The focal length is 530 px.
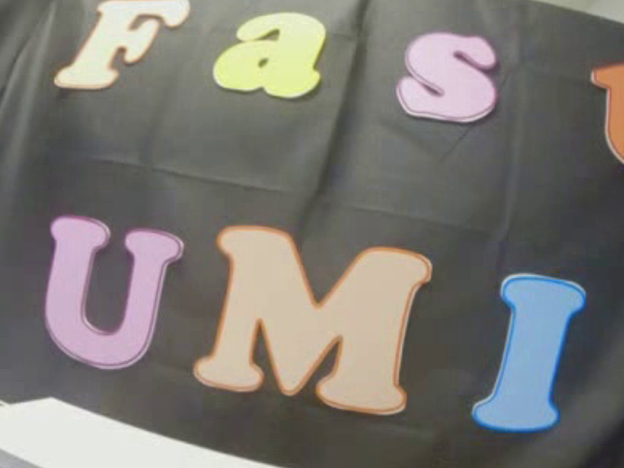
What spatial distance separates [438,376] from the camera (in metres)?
0.78

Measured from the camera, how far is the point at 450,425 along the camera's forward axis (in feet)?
2.48

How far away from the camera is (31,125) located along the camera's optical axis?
37.82 inches

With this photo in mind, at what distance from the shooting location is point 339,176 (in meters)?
0.88

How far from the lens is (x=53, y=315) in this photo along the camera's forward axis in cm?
86.9

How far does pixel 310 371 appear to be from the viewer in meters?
0.80

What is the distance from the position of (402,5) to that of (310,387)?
2.874 ft

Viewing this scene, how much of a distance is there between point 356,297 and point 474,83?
50.6cm

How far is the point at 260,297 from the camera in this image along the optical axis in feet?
2.74

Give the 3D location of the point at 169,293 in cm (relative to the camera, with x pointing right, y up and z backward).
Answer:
(-24.6, -11.4, -85.8)

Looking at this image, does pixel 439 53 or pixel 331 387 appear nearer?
pixel 331 387

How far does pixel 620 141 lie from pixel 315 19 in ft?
2.19

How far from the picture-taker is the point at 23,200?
36.56 inches

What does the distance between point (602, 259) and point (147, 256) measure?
805 millimetres

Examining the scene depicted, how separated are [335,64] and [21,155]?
2.221 feet

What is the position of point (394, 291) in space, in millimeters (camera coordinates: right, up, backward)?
(135, -105, -814)

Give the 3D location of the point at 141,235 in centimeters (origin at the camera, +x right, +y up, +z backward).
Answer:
(-30.8, -0.1, -88.9)

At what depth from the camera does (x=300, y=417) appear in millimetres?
781

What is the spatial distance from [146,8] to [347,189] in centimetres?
69.6

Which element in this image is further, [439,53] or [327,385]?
[439,53]
